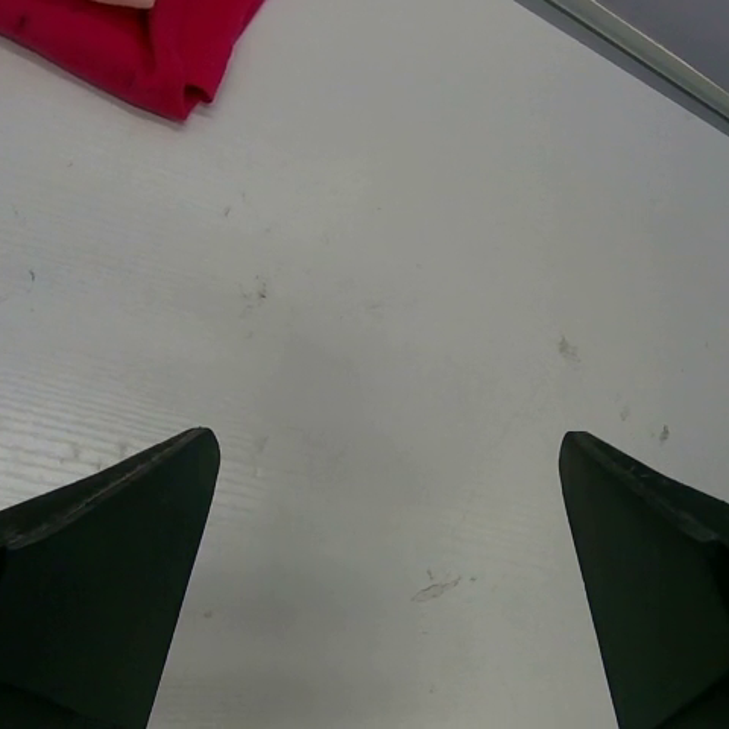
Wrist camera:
### Identify whether the cloth at x=161, y=59 is left or right of the gripper in the image.
a) right
b) left
b) left

### Approach-axis distance from fingertips to the cloth at x=161, y=59, please.
a) 41.4 cm
b) 191.0 cm
c) 19.3 cm
d) 88.9 cm
c) 19.3 cm

